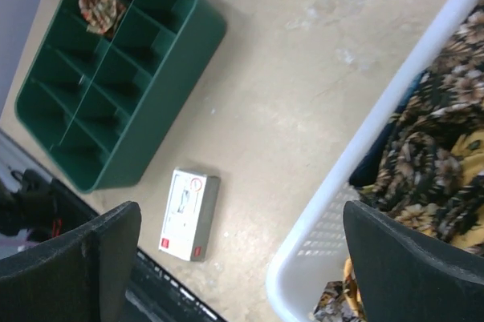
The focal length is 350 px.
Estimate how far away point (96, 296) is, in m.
0.105
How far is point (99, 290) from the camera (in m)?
0.107
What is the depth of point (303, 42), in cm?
41.7
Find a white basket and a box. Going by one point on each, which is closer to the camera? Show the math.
White basket: at (307, 261), depth ≈ 32.0 cm
Box: at (194, 186), depth ≈ 43.7 cm
Compare the depths: 32.0 < 43.7
Closer: white basket
